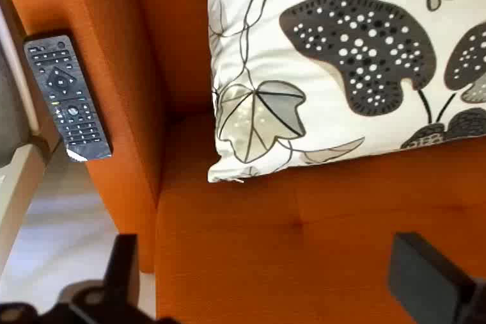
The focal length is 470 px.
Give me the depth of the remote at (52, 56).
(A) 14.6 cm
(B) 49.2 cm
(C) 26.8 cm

(B)

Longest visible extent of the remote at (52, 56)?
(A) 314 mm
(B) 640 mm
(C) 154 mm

(C)

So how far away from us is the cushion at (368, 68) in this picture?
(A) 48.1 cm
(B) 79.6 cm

(A)

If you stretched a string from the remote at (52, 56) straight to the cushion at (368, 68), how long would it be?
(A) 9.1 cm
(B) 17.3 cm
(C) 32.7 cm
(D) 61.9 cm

(C)

